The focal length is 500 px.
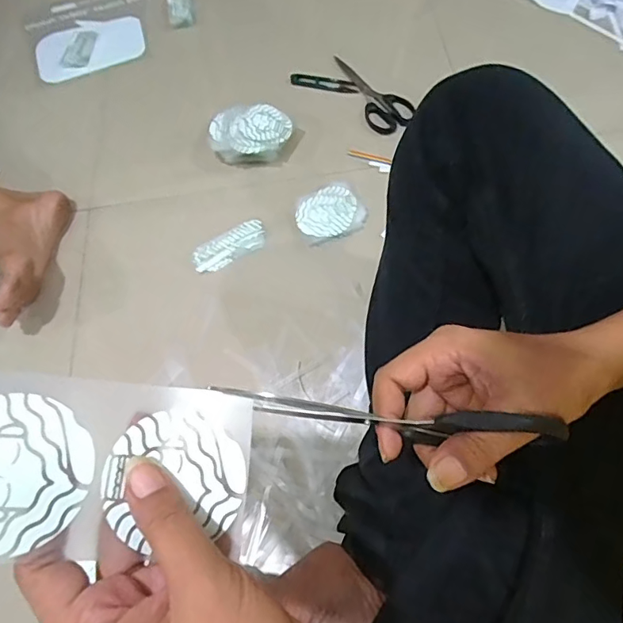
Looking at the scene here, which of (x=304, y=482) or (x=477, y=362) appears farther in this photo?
(x=304, y=482)

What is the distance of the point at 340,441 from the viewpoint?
564mm

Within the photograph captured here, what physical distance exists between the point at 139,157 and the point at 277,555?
61.4 cm

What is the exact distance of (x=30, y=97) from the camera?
0.851m

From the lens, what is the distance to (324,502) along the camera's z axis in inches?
21.16

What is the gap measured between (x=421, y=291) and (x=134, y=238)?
45.6cm

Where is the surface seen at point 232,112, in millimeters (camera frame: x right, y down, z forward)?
(-118, -297, 745)

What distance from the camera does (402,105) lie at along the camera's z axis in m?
0.764

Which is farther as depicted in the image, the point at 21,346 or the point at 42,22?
the point at 42,22

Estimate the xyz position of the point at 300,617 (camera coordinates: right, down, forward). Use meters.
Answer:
(-0.009, 0.261, 0.424)

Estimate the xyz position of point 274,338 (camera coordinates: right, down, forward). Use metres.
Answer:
(-0.047, 0.035, 0.635)

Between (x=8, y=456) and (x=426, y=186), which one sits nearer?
(x=8, y=456)

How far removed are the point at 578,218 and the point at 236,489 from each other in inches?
13.00

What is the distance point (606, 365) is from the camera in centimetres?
29.5

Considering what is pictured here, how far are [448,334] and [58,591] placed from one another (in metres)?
0.239

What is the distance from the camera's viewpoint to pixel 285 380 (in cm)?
60.9

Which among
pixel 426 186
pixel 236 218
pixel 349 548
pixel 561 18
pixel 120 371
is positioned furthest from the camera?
pixel 561 18

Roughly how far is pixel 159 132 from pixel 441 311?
59.5 centimetres

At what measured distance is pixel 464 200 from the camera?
396 mm

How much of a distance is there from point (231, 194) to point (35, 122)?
0.381 metres

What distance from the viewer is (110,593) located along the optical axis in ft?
0.699

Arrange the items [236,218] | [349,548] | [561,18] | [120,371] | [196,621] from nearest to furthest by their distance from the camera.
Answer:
[196,621]
[349,548]
[120,371]
[236,218]
[561,18]

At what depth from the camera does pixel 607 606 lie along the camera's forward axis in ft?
1.301
